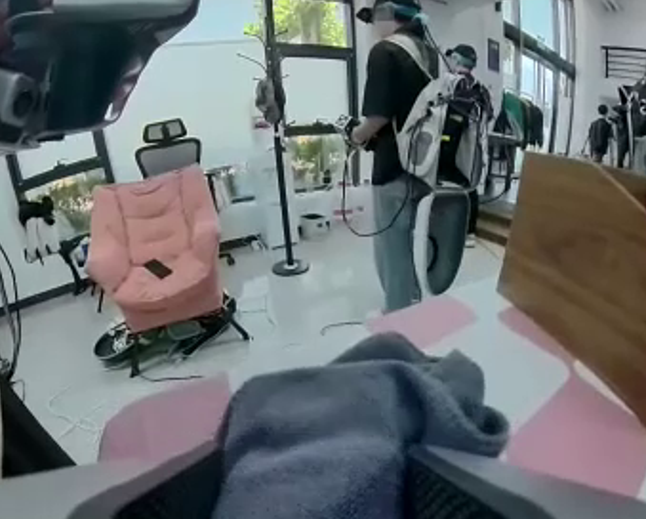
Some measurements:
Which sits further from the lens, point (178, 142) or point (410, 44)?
point (178, 142)

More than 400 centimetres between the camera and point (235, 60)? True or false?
False.

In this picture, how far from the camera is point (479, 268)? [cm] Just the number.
217.4

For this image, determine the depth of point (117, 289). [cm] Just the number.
108.8

